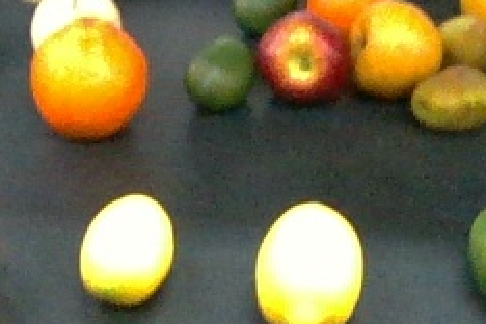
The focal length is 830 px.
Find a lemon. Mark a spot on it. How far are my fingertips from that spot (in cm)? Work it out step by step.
Where the fingertips would meet: pixel (279, 289), depth ≈ 10.0 cm
Lemon: pixel (127, 244), depth ≈ 52.4 cm
Ahead = object depth − fingertip depth = 52.4 − 10.0 = 42.4 cm
Right of the fingertips ≈ -6.3 cm
Down from the fingertips ≈ 6.6 cm
Total distance = √(ahead² + right² + down²) = √(42.4² + (-6.3)² + 6.6²) = 43.4 cm
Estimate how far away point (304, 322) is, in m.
0.49
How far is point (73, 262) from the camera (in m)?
0.57
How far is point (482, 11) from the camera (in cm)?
83.8
